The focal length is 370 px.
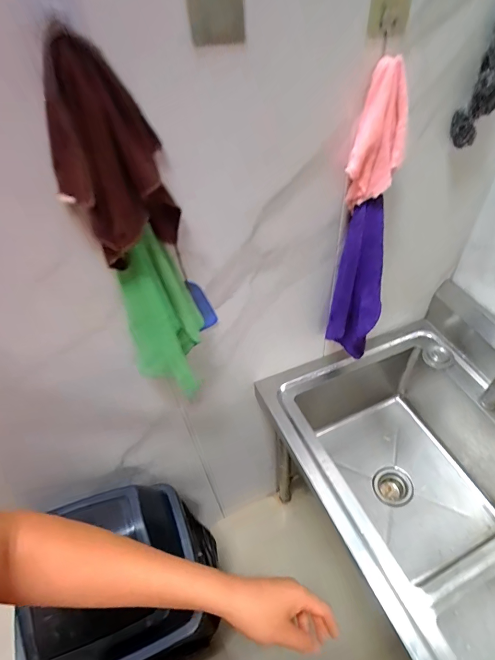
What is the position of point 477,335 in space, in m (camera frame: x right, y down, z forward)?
(0.651, 0.021, 0.975)

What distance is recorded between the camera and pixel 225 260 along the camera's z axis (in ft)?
2.32

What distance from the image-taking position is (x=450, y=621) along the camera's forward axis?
66.2cm

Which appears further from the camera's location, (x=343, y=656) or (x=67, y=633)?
(x=343, y=656)

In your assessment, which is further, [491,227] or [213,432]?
[213,432]

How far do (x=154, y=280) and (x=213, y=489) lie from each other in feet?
3.00

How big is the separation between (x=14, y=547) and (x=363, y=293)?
68.4cm

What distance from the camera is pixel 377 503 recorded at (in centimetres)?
92.1

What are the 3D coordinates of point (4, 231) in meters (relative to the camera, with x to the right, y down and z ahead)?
(-0.296, -0.111, 0.547)

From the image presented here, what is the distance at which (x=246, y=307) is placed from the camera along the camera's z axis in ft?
2.56

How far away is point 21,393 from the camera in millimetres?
771

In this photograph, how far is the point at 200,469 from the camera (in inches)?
45.76

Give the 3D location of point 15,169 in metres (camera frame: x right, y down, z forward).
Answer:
(-0.241, -0.160, 0.478)

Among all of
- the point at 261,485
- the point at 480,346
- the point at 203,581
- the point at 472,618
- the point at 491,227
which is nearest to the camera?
the point at 203,581

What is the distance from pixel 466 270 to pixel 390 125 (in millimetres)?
525

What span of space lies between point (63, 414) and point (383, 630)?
117.1 cm

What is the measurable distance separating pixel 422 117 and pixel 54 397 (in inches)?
34.14

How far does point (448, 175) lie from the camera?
0.76 m

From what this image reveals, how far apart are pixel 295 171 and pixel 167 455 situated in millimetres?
774

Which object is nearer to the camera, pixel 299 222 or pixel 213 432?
pixel 299 222

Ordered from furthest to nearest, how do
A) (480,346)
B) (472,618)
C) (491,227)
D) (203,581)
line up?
(480,346)
(491,227)
(472,618)
(203,581)

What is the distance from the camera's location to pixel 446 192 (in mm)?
777

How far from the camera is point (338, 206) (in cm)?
72.0
